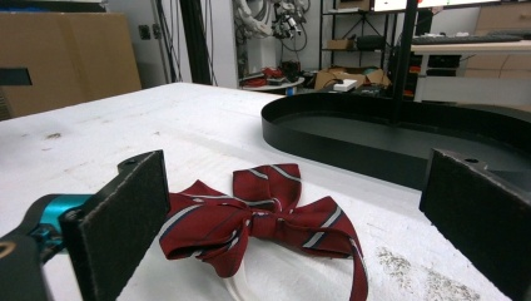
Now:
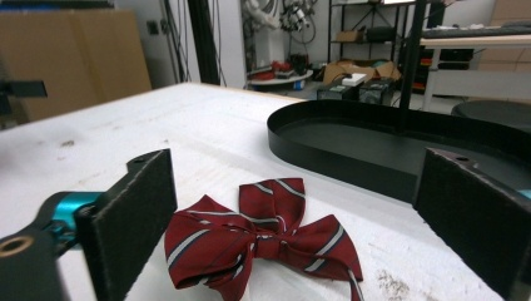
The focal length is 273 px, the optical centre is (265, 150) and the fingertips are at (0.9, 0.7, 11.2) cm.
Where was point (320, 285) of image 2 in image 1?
[318, 263]
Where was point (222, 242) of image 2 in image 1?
[216, 217]
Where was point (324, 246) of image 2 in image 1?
[323, 224]
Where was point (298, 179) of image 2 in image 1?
[294, 165]
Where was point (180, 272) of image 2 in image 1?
[172, 243]
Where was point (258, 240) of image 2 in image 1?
[254, 217]
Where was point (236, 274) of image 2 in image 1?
[231, 245]
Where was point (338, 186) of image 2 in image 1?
[334, 172]
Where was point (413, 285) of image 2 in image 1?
[415, 261]
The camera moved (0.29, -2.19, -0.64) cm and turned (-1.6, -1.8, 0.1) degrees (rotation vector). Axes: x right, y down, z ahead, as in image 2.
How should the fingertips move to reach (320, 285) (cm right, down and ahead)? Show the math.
Same point in image 1: (318, 263)
Lens distortion: small
With the camera's turn undone = (318, 263) rotated by (1.6, 1.8, -0.1) degrees = (327, 255)
Parallax in y = 255 - 285 = -30 px
Pixels from centre = 255 - 150 = 105 px
Depth = (focal length · move down - pixels from centre · move ahead) / parallax = (273 · (-2.19) - 105 · (-0.64)) / (-30) = (-597.87 - (-67.2)) / (-30) = -530.67 / (-30) = 17.7 cm
Right of the camera = (x - centre x) · depth / focal length = (320 - 265) · 17.7 / 273 = 3.6 cm
Down from the camera = (y - centre y) · depth / focal length = (285 - 150) · 17.7 / 273 = 8.8 cm
Offset = (right, down, depth) - fingertips = (3.6, 8.8, 17.7) - (0.9, 0.7, 11.2) = (2.7, 8.1, 6.5) cm
Would closing now pinch that exact spot? no
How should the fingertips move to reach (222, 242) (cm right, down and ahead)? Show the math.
Same point in image 1: (216, 217)
Lens distortion: small
With the camera's turn undone = (216, 217) rotated by (1.6, 1.8, -0.1) degrees = (225, 209)
Parallax in y = 209 - 242 = -33 px
Pixels from centre = 209 - 150 = 59 px
Depth = (focal length · move down - pixels from centre · move ahead) / parallax = (273 · (-2.19) - 59 · (-0.64)) / (-33) = (-597.87 - (-37.76)) / (-33) = -560.11 / (-33) = 17.0 cm
Right of the camera = (x - centre x) · depth / focal length = (222 - 265) · 17.0 / 273 = -2.7 cm
Down from the camera = (y - centre y) · depth / focal length = (242 - 150) · 17.0 / 273 = 5.7 cm
Offset = (right, down, depth) - fingertips = (-2.7, 5.7, 17.0) - (0.9, 0.7, 11.2) = (-3.6, 5.0, 5.8) cm
Would closing now pinch that exact spot? no
